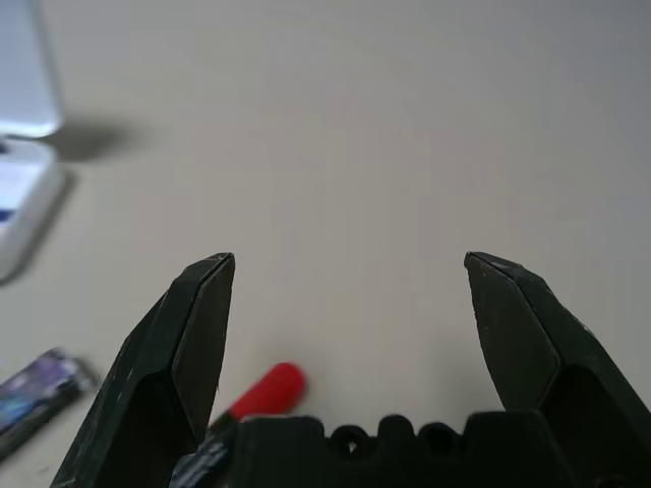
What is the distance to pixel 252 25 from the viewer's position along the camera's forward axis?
1.290ft

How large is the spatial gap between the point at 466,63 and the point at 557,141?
0.441 feet

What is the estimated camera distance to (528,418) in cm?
6.1

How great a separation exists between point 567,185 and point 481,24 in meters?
0.301

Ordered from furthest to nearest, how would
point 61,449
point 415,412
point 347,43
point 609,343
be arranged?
point 347,43 → point 609,343 → point 415,412 → point 61,449

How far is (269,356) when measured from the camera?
181mm

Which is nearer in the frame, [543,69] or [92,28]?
[92,28]

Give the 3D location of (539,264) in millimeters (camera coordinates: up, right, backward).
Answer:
(-12, 133, -240)

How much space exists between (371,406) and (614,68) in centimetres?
51.5

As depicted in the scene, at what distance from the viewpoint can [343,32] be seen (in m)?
0.415

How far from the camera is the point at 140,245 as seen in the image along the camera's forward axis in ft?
0.681

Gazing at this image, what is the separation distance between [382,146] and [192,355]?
9.45 inches

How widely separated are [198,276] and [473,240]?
7.51 inches

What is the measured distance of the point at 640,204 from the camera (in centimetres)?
29.5

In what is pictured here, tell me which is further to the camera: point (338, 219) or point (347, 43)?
point (347, 43)

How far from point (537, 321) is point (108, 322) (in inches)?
6.73

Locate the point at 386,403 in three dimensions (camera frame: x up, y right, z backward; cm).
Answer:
(-6.9, 2.9, -17.4)

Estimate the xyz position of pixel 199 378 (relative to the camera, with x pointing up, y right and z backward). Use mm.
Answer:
(-30, -27, -89)

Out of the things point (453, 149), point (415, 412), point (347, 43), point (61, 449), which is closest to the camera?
point (61, 449)

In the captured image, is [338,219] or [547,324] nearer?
[547,324]

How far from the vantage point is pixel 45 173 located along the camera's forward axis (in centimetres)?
22.7

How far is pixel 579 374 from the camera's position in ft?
0.246

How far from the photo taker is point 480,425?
0.060m
